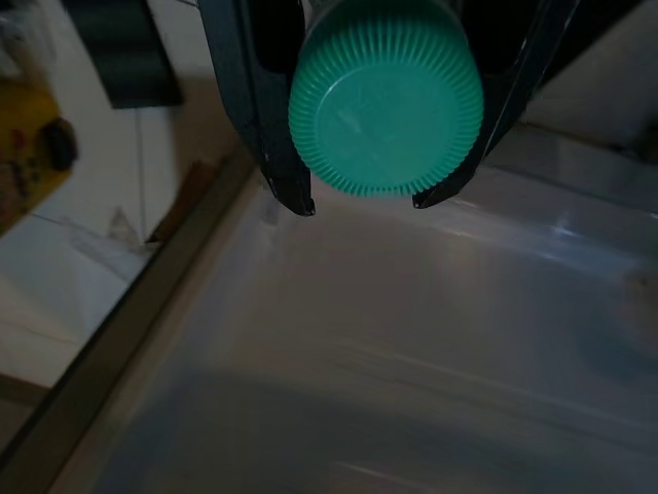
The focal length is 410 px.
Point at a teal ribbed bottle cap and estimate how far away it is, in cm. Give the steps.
Pixel: (387, 92)
Edges: (290, 98), (482, 98)
Span in the image = 482 − 290 = 192 px
Real span ≈ 3.2 cm
Distance = focal length × real span ÷ span in the image = 410 × 3.2 ÷ 192 = 6.8 cm
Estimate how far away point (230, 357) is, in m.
0.25
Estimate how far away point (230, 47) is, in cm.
6.6
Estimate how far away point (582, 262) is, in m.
0.40
